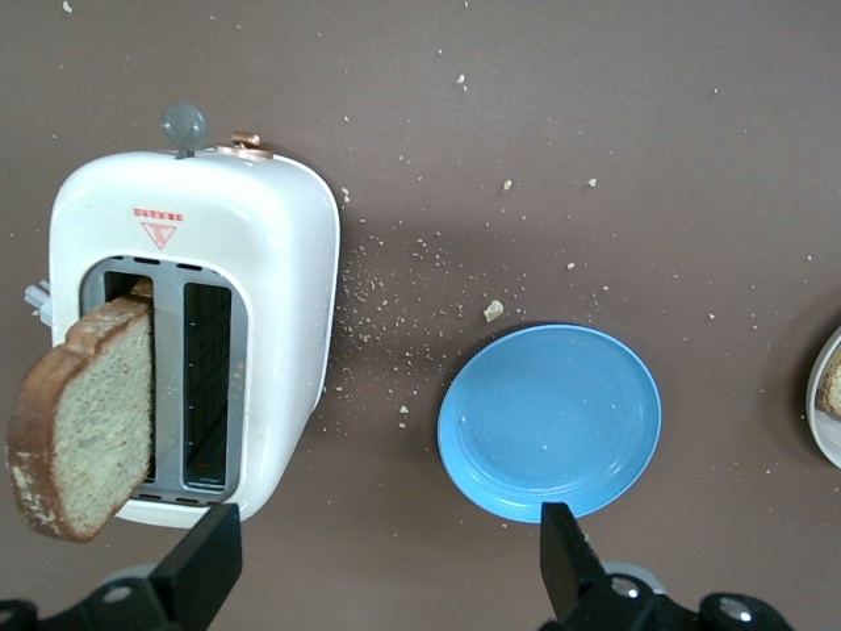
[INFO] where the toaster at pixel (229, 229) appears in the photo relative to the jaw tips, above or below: above
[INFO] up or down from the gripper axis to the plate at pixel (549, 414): down
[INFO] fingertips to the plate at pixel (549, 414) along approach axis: 30 centimeters
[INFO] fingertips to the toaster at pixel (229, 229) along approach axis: 10 centimeters
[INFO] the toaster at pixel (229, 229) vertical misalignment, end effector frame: 10 centimeters up
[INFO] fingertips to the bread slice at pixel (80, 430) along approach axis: 7 centimeters
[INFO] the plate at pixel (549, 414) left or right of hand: right
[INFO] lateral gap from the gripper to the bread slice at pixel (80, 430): 15 centimeters left
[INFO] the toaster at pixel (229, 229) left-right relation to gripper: left
